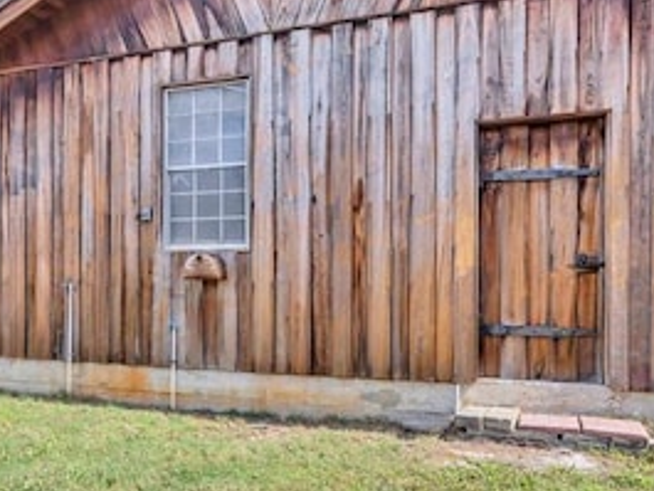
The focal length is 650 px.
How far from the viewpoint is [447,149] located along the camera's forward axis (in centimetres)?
486

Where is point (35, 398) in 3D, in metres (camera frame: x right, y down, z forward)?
(-2.58, 1.35, 5.37)

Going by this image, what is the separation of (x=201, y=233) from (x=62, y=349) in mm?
1689

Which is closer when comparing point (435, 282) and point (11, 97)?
point (435, 282)

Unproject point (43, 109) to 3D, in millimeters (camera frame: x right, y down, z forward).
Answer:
(-2653, -1244, 5823)

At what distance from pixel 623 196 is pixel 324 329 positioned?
220 centimetres

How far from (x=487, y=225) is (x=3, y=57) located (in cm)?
468

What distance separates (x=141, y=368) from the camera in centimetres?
535

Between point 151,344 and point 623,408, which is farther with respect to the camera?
point 151,344

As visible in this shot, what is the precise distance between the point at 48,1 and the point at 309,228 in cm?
320

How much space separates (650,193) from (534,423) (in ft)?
5.47

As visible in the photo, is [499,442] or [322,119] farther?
[322,119]

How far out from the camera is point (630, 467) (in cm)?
375

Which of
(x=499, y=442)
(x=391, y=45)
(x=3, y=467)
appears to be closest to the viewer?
(x=3, y=467)

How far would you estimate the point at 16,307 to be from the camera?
5741mm

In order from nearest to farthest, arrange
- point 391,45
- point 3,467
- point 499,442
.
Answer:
1. point 3,467
2. point 499,442
3. point 391,45

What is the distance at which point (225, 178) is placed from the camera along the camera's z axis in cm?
538

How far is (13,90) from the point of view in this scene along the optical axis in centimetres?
593

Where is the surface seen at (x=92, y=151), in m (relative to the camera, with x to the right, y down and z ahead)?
(-2.11, -0.82, 5.63)

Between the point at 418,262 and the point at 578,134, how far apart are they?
138 cm

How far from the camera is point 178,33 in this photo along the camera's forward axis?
18.1ft

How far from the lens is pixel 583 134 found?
15.7 ft

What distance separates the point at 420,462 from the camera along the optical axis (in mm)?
3811
